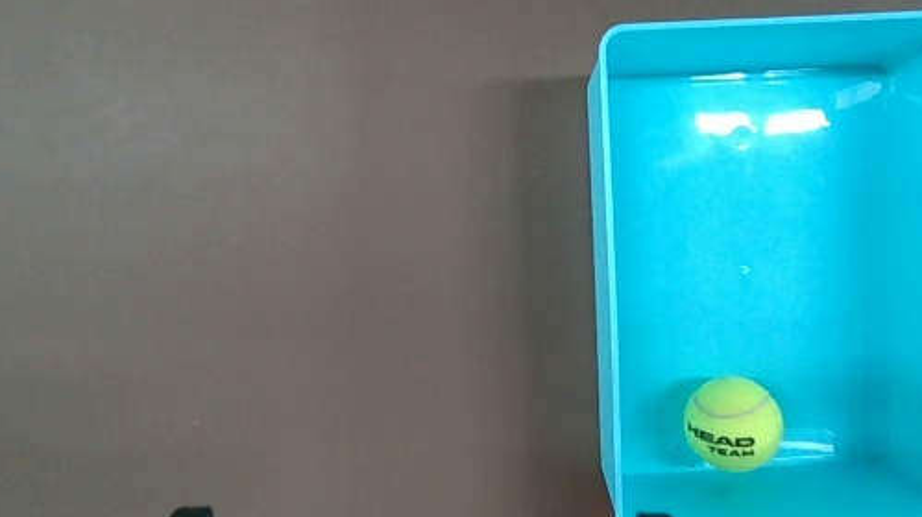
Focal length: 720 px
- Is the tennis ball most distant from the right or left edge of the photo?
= left
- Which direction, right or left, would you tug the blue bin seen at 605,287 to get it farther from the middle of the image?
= right
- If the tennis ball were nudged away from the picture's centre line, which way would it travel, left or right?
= right
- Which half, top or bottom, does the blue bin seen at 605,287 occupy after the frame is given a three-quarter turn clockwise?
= top
